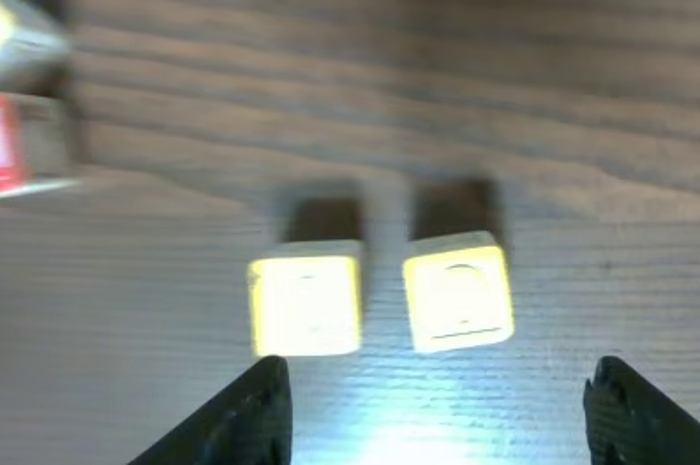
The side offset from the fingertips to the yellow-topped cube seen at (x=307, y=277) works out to 3.7 cm to the left.
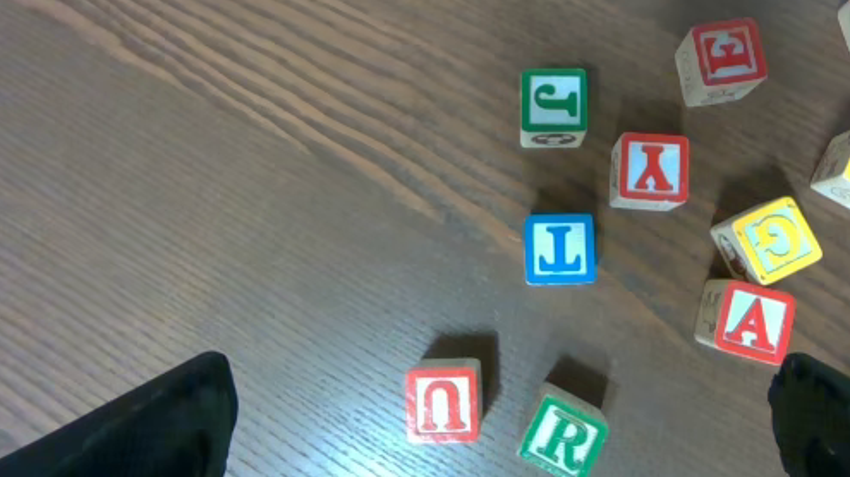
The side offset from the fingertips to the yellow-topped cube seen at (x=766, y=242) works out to 11.6 cm to the right.
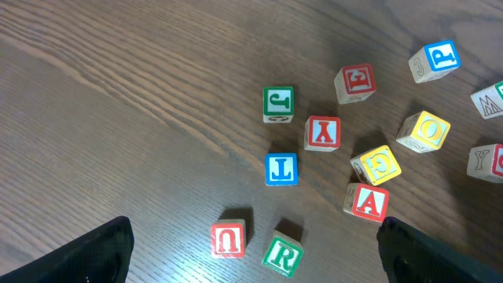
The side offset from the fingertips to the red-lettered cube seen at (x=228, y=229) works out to 2.3 cm to the left.
